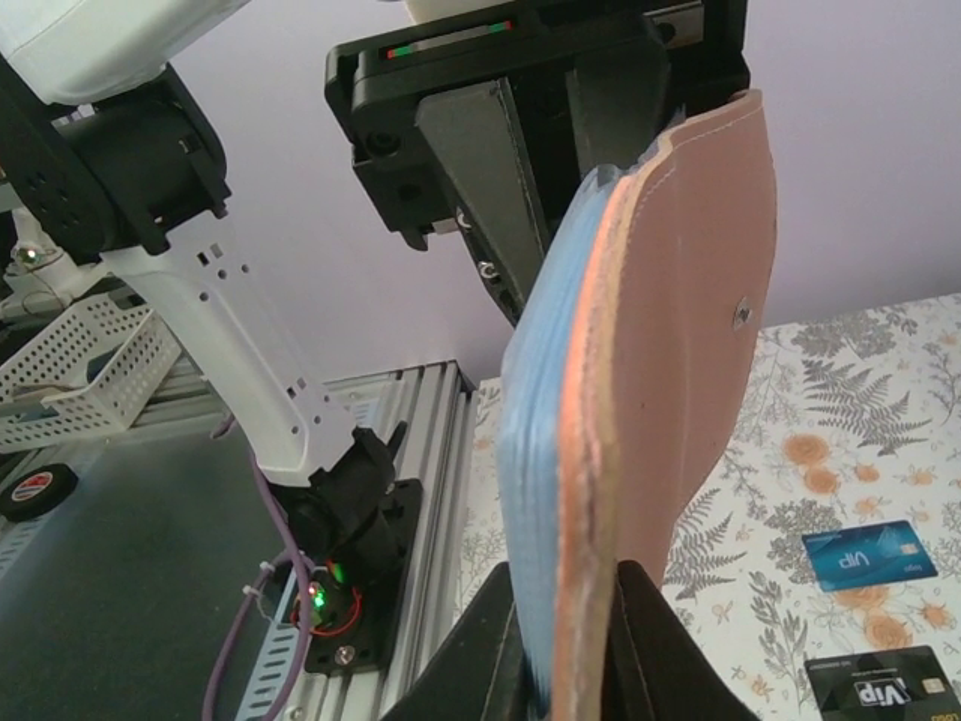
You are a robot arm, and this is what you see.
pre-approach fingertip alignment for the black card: 0.204 metres to the right, 0.297 metres down
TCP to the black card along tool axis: 0.224 metres
